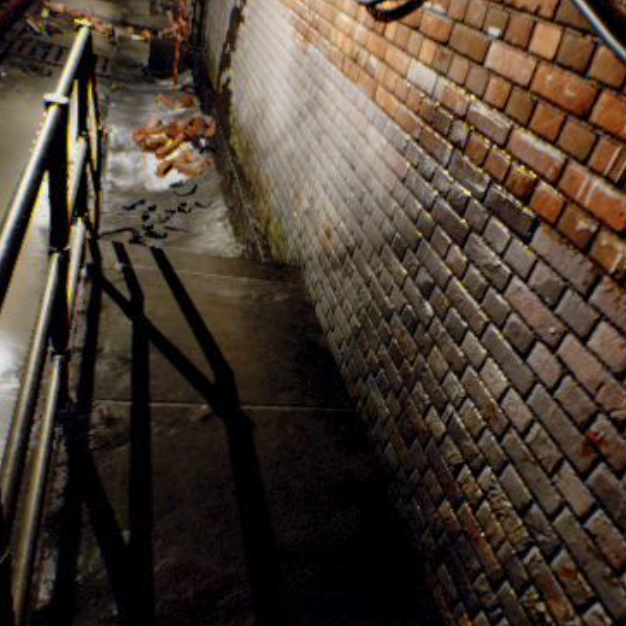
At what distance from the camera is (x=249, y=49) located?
21.1ft

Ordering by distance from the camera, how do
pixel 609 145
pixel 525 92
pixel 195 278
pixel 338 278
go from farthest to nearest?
pixel 195 278 > pixel 338 278 > pixel 525 92 > pixel 609 145

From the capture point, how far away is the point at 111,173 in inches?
266

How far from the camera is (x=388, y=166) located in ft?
9.01

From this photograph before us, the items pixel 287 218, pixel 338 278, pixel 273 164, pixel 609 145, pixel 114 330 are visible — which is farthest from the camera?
pixel 273 164

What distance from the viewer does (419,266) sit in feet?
7.78

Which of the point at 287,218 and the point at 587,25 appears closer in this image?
the point at 587,25

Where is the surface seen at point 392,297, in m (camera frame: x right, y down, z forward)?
(0.38, -0.06, 2.59)

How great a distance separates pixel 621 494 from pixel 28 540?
163 cm

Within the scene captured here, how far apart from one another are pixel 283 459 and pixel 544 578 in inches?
49.1

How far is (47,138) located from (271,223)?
337 centimetres

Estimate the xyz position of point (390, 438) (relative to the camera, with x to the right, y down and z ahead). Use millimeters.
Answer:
(360, 586, 2474)

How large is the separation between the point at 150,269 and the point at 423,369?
78.7 inches

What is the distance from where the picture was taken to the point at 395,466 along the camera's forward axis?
2403mm

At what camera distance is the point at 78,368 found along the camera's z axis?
8.62 feet

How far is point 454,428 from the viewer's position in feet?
6.59

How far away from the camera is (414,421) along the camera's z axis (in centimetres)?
229

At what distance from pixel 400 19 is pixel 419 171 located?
0.80m

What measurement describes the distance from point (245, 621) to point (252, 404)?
1.11 m

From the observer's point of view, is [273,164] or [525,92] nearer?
[525,92]

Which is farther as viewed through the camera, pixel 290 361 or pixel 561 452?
pixel 290 361

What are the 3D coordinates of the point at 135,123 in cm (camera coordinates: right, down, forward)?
(-255, -268, 843)

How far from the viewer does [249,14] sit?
652cm
